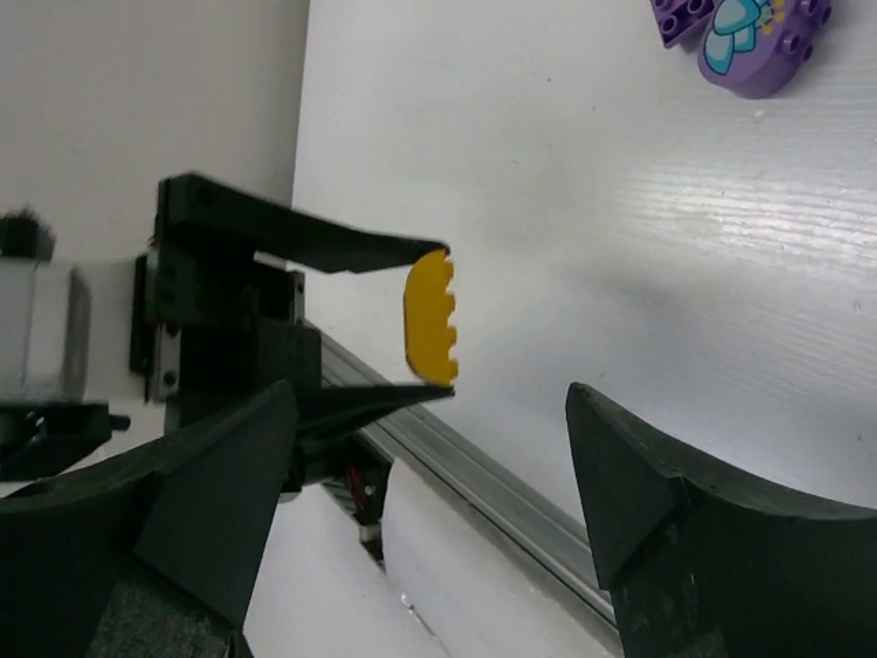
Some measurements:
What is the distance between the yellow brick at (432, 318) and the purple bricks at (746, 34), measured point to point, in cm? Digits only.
20.1
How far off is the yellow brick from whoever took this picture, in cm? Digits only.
25.1
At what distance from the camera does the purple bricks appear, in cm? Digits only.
25.3
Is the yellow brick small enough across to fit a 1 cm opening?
no
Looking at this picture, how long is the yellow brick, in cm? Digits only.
6.1
